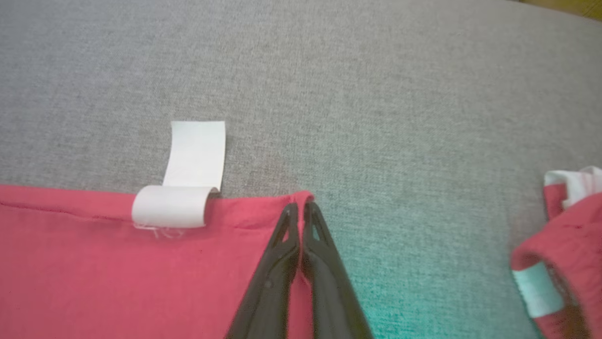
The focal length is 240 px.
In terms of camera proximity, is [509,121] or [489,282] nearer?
[489,282]

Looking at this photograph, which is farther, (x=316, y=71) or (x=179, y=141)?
(x=316, y=71)

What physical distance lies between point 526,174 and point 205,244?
150mm

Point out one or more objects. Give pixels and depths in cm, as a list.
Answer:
- hem (298, 198): 10.2 cm
- white label (191, 175): 10.6 cm

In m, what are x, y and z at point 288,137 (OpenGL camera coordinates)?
(-0.006, 0.015, -0.116)

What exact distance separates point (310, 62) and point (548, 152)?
130mm

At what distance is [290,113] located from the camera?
122mm

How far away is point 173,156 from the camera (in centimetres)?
11.0

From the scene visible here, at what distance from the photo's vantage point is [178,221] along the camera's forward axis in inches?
3.41

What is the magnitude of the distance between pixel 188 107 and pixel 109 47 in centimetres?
6.9

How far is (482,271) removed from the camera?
3.81 inches

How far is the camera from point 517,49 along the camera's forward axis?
0.497 feet

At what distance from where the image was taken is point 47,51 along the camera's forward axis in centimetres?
13.8

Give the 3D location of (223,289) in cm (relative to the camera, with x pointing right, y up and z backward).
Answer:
(-2.9, -4.5, -8.6)

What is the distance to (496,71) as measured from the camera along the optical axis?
0.463ft

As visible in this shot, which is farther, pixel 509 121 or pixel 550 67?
pixel 550 67

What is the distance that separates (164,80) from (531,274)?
0.192 m

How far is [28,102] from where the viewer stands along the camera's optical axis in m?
0.122
